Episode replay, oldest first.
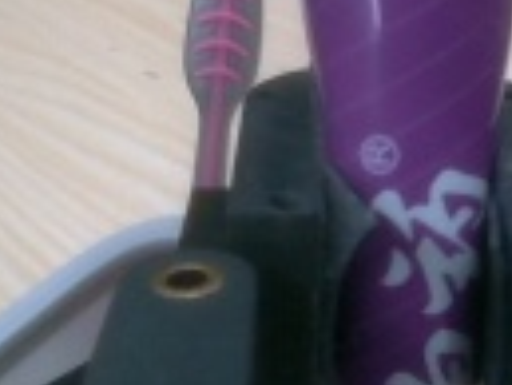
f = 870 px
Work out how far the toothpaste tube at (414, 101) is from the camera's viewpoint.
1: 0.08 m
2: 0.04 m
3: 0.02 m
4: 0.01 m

1: 0.08 m

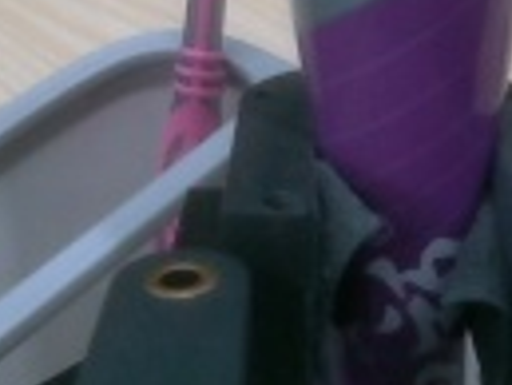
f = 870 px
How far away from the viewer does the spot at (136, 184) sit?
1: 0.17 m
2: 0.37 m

1: 0.17 m

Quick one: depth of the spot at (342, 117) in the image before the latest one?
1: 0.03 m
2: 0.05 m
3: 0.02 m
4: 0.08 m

4: 0.08 m

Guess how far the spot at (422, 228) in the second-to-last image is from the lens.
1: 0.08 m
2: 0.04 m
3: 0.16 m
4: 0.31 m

1: 0.08 m

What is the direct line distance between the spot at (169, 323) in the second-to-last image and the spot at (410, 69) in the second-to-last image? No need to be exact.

0.03 m

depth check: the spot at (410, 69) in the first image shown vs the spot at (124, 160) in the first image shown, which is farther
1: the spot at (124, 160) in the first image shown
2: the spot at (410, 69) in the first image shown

1: the spot at (124, 160) in the first image shown

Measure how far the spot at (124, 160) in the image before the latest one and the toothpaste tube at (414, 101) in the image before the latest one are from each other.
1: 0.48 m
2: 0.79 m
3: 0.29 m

3: 0.29 m

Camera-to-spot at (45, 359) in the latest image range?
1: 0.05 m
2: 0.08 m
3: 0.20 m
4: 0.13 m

4: 0.13 m

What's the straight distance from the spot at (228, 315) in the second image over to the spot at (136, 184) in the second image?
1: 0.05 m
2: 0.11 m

2: 0.11 m

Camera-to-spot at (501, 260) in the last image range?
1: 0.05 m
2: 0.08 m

2: 0.08 m

